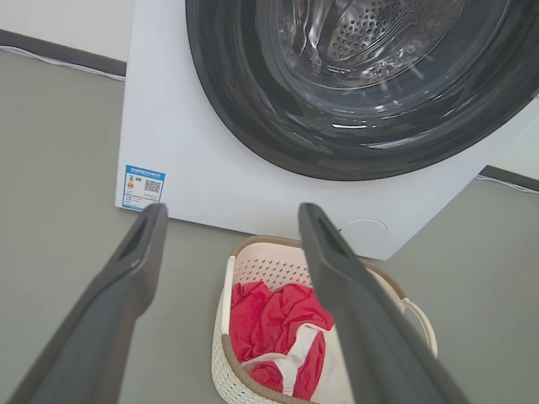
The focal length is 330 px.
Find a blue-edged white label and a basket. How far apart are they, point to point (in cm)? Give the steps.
Blue-edged white label: at (144, 182), depth ≈ 57.4 cm
Basket: at (267, 259), depth ≈ 52.6 cm
Difference across the image ≈ 24.3 cm
Depth difference = 57.4 − 52.6 = 4.8 cm
Straight-line distance = √(difference across the image² + depth difference²) = √(24.3² + 4.8²) = 24.8 cm
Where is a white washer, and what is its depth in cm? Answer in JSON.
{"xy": [261, 142], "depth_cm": 48.4}
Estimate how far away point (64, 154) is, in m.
0.719
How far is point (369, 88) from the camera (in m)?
0.480
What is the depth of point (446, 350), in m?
0.612
